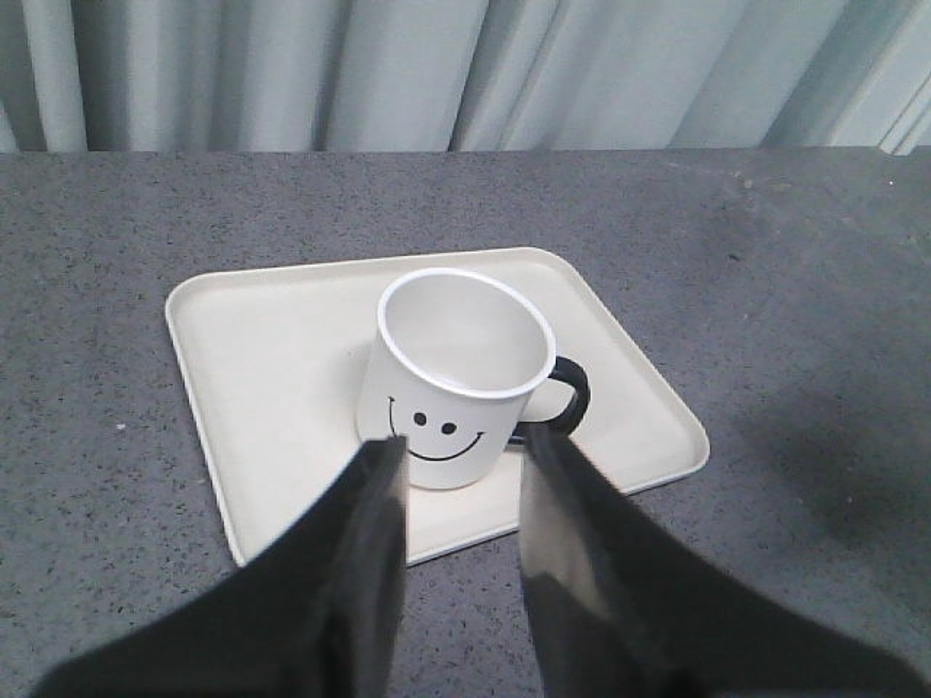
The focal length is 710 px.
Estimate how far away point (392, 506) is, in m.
0.100
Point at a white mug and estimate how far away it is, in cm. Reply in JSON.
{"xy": [463, 349], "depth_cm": 41.3}
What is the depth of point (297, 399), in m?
0.400
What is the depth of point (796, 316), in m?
0.635
